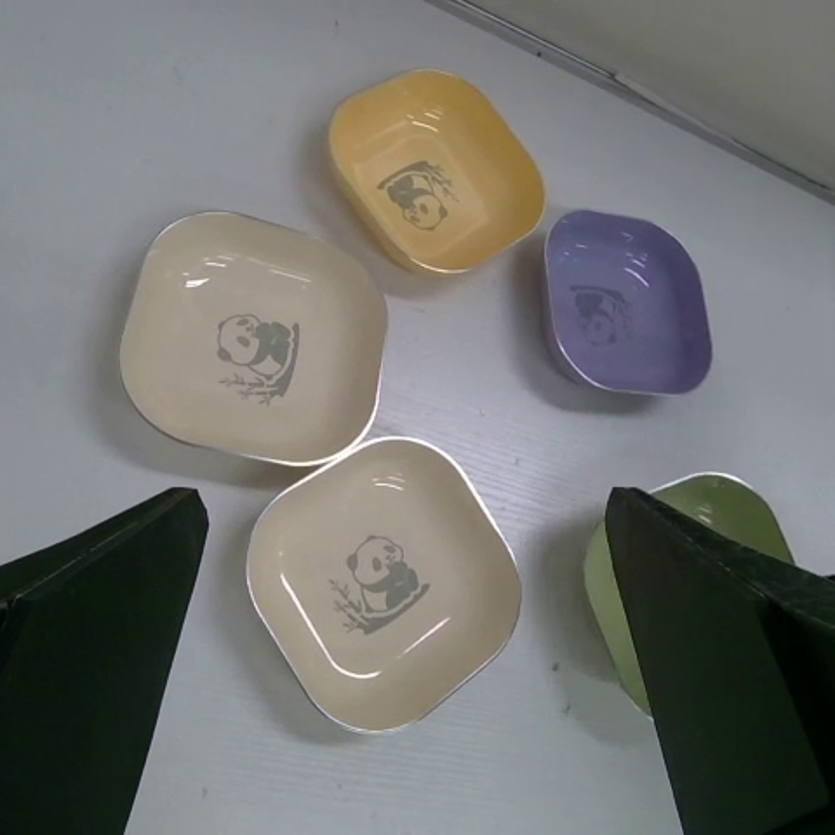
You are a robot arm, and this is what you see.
**Not the length, the width: how wide is the cream plate at [383, 581] (meters)?**
0.147

**What is the distance between the camera and the cream plate at [383, 581] (meters)?**
0.404

**Tell me how far into the scene the yellow plate at [437, 174] sits, measured from the camera. Answer in meters.**
0.498

